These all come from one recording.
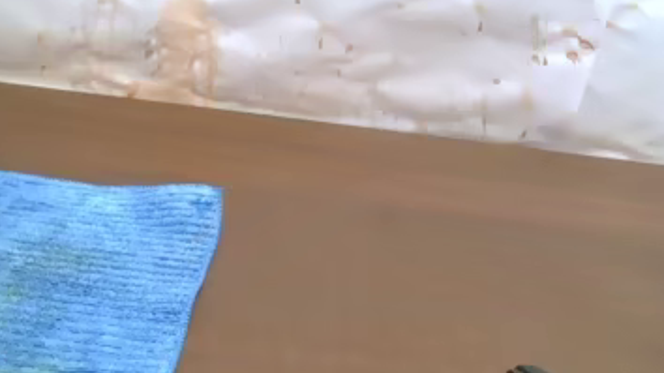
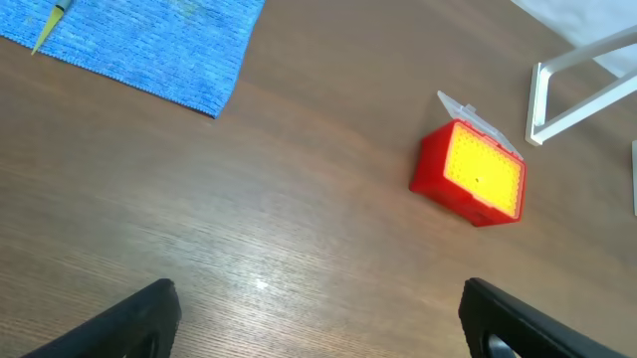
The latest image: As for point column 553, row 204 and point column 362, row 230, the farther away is point column 553, row 204.
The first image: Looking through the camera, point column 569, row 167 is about 61.7 cm away.
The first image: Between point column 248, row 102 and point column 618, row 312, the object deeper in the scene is point column 248, row 102.
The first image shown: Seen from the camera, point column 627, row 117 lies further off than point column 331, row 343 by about 29.0 cm.
